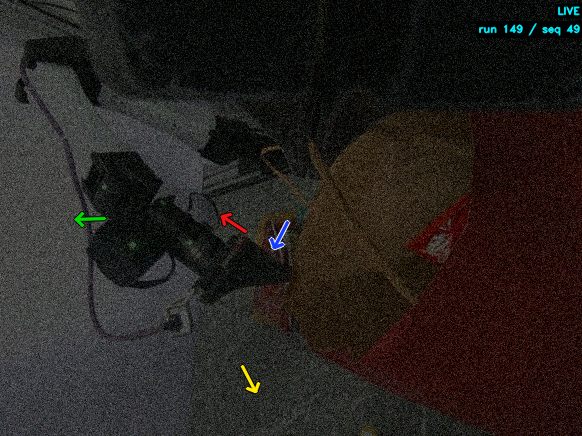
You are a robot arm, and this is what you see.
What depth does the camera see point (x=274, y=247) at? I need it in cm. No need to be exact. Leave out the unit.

63

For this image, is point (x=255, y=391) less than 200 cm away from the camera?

yes

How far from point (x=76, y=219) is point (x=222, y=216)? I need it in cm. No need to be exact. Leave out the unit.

32

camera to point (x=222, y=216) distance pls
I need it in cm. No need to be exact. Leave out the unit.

89

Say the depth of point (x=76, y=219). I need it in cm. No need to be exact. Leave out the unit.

78

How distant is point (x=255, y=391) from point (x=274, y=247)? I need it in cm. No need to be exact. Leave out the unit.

29

